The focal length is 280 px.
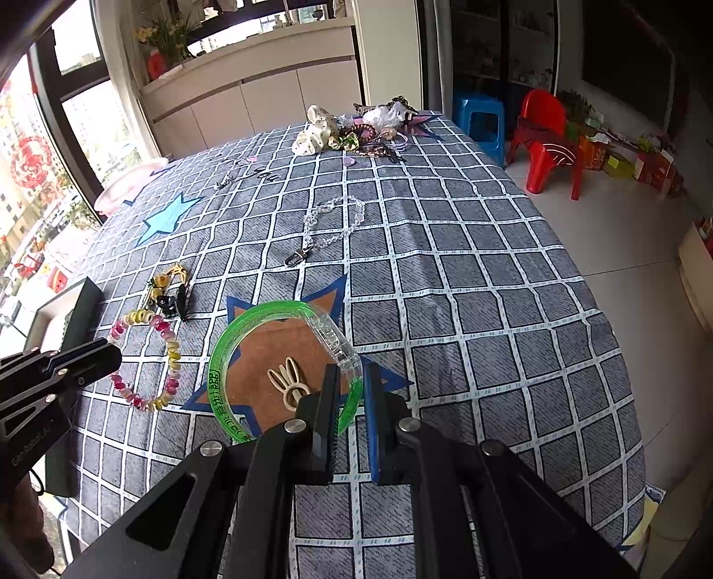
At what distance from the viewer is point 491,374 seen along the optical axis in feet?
0.522

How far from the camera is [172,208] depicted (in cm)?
35.9

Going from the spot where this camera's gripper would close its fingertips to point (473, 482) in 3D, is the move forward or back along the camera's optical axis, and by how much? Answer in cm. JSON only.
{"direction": "back", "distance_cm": 7.2}

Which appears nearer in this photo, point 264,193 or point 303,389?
point 303,389

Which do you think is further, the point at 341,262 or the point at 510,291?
the point at 341,262

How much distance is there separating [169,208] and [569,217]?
5.295ft

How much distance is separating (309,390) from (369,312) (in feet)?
0.231

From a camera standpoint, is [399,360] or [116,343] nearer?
[399,360]

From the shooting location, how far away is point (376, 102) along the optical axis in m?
1.020

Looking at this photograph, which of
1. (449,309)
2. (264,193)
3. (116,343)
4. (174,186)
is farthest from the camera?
(174,186)

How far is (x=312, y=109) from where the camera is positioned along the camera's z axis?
14.04 inches

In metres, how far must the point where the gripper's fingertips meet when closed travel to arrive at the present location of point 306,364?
0.062

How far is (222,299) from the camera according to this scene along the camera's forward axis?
0.225 meters

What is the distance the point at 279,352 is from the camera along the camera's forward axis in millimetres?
191

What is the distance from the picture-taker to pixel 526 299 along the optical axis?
0.620ft

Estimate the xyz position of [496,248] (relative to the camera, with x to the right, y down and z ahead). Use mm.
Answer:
(138, -52, 227)

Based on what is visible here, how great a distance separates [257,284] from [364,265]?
0.310ft

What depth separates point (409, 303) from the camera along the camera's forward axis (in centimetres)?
20.0

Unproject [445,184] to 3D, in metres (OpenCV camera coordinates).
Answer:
(0.116, -0.144, 0.293)

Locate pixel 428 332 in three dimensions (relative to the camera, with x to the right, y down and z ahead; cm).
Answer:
(5.5, 1.9, 18.5)

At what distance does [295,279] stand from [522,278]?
199mm

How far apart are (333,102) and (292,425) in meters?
1.454

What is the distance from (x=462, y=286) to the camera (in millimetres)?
204

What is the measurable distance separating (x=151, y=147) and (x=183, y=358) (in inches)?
59.56

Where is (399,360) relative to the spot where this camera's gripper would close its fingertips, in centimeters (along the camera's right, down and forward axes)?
(3.2, 0.1, 4.7)

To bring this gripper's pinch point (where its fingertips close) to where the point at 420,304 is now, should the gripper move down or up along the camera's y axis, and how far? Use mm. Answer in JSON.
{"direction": "up", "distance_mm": 36}

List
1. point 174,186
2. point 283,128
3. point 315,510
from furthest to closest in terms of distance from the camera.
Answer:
point 283,128, point 174,186, point 315,510
